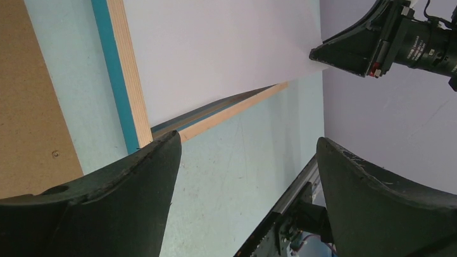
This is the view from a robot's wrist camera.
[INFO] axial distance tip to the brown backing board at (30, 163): 0.9 centimeters
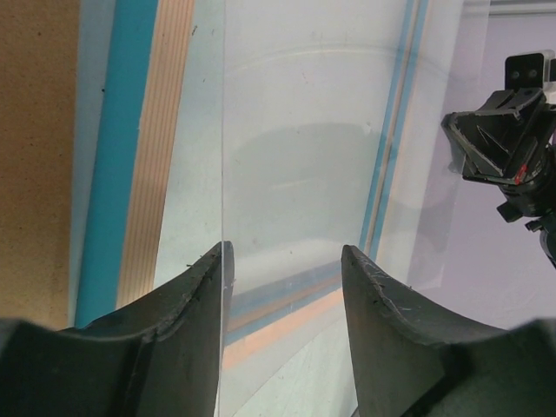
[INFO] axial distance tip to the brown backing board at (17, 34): 1.5 centimeters
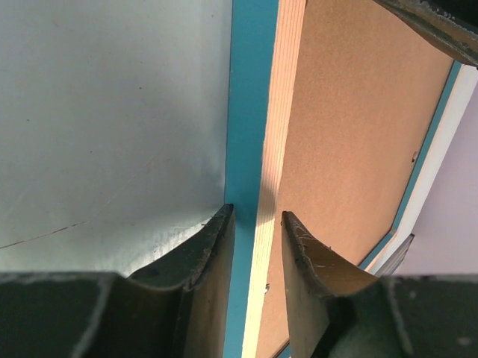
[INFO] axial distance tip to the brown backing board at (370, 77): 11.0 centimeters
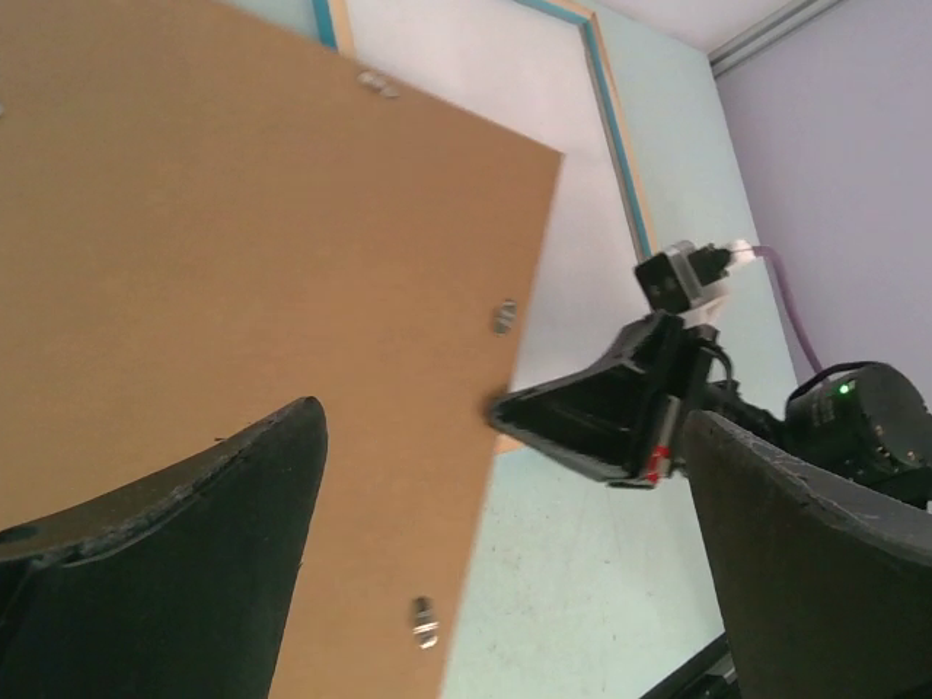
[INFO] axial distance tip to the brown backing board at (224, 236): 16.3 centimeters
